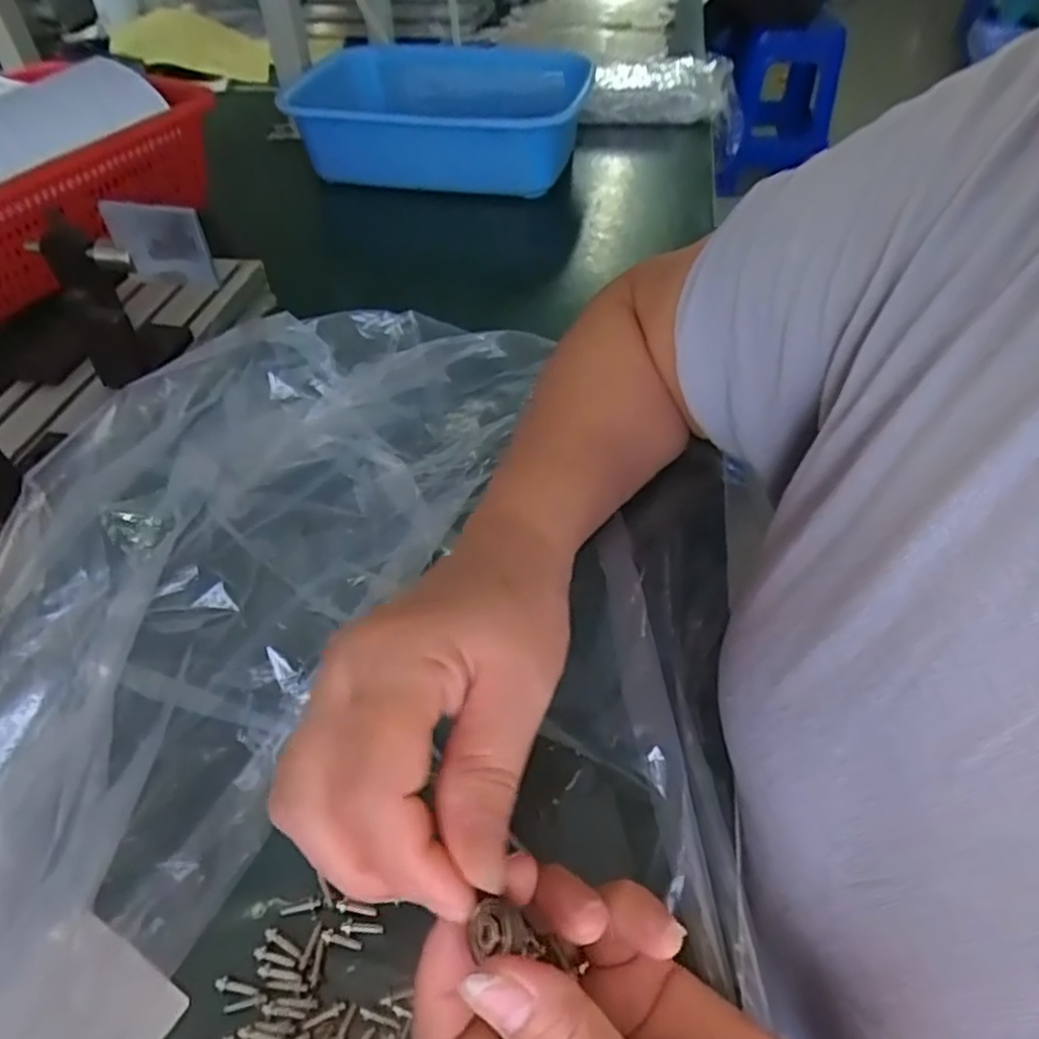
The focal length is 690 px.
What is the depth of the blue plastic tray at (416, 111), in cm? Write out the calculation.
Endpoints: (277, 104), (578, 125)
Actual size ≈ 31.6 cm
Apparent size = sqrt((578 - 277)^2 + (125 - 104)^2) = 302 px
Depth = focal length * actual size / apparent size = 690 * 31.6 / 302 = 72.2 cm
